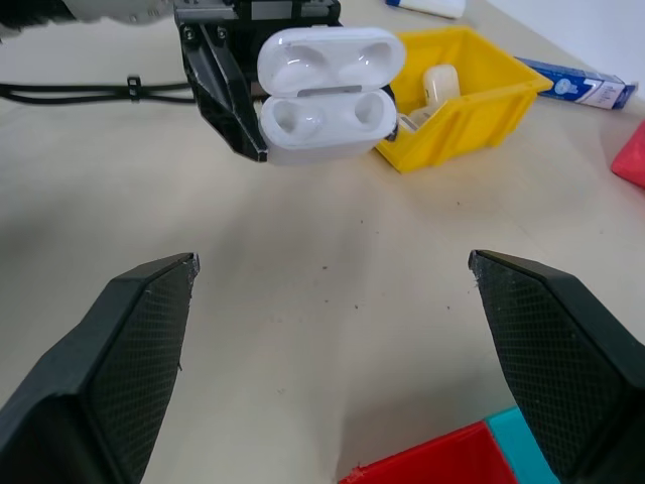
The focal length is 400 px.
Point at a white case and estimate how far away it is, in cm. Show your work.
Pixel: (328, 110)
Edge pixels: (330, 27), (334, 158)
Apparent span = sqrt((334 - 330)**2 + (158 - 27)**2) = 131 px
Physical span ~ 4.6 cm
Depth = focal length * physical span / apparent span = 400 * 4.6 / 131 = 14.0 cm
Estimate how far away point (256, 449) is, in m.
0.189
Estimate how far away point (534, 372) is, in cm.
7.5
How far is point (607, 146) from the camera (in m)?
0.433
